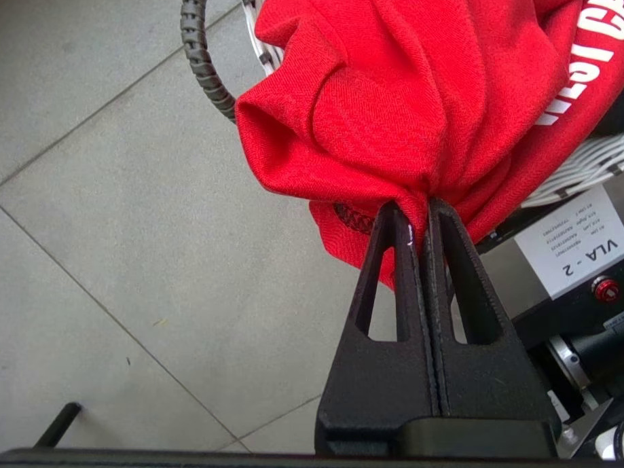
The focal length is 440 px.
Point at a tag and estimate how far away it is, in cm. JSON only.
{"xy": [576, 241], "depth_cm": 49.5}
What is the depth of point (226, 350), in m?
0.833
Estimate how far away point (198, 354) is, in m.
0.833
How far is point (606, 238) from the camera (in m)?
0.492
